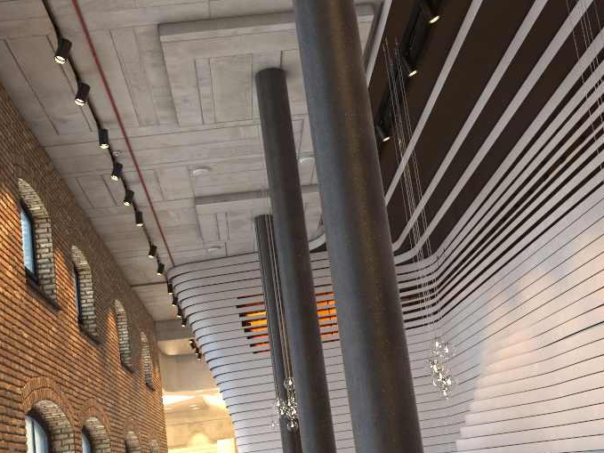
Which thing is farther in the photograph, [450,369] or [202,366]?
[202,366]

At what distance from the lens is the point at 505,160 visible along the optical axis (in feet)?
39.1

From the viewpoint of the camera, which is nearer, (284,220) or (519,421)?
(284,220)

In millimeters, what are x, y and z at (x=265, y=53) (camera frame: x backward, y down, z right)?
(-9358, -1959, -426)

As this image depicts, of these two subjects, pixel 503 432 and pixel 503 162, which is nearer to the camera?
pixel 503 432

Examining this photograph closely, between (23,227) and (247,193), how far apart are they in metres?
4.40

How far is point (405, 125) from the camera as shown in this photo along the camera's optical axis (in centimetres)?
1166

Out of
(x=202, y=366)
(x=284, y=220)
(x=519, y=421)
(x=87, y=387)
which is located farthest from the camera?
(x=202, y=366)

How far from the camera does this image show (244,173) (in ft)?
42.9

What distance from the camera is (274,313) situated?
14.2m

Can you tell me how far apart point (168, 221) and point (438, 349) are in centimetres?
777

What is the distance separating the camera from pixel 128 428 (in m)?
15.4

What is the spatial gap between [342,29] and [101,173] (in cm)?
816

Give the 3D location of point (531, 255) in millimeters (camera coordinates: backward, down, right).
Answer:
(-10962, 416, 3153)

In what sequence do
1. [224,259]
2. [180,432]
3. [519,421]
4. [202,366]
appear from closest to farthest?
[519,421] → [224,259] → [202,366] → [180,432]

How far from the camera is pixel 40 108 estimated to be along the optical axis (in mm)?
10072

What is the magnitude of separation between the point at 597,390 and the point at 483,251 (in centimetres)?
406

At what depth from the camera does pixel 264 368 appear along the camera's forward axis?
56.0 ft

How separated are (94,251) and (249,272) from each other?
13.7 ft

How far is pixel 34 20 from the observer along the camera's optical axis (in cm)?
834

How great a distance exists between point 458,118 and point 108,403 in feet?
24.9

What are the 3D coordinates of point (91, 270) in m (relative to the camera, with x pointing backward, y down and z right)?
(-13.70, 0.78, -3.71)

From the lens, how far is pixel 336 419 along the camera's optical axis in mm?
16581
